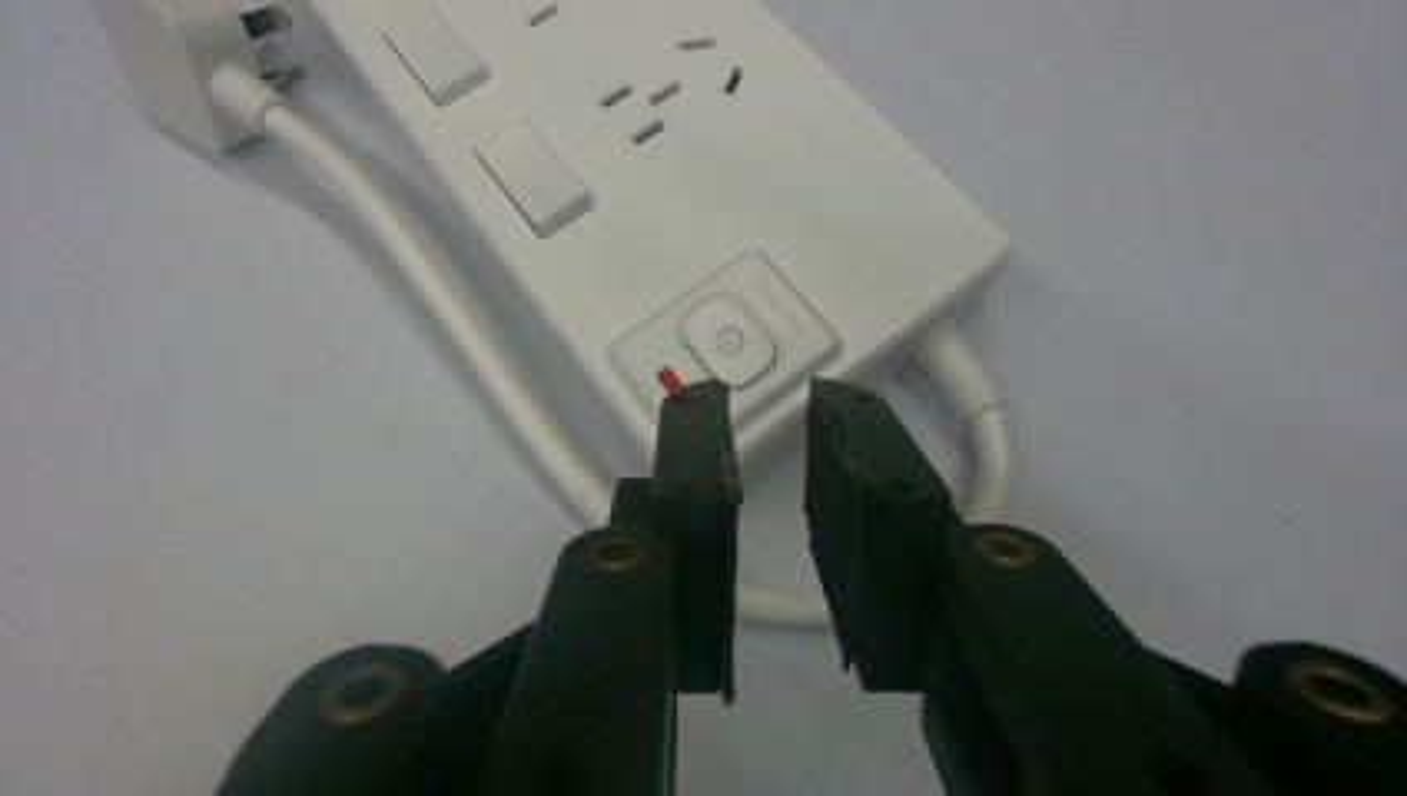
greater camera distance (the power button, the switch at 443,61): The switch.
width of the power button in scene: 1.8 centimetres.
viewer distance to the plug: 16.3 centimetres.
